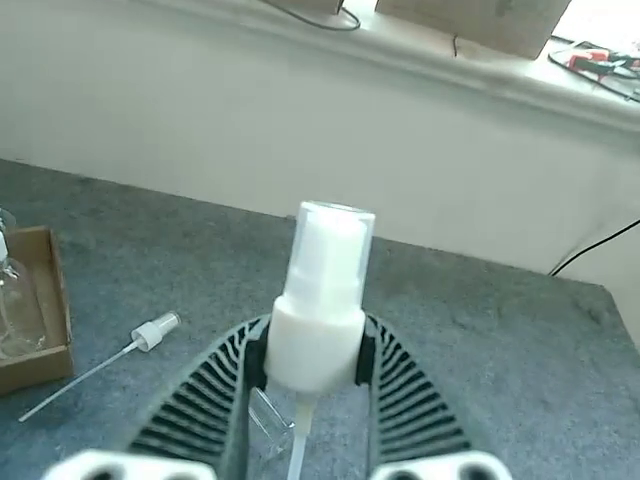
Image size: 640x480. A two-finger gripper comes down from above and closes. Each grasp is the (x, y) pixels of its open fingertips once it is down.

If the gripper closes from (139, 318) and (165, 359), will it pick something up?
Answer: Yes

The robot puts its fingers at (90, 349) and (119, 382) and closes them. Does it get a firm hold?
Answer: No

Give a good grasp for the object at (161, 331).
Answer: [[125, 329], [151, 361]]

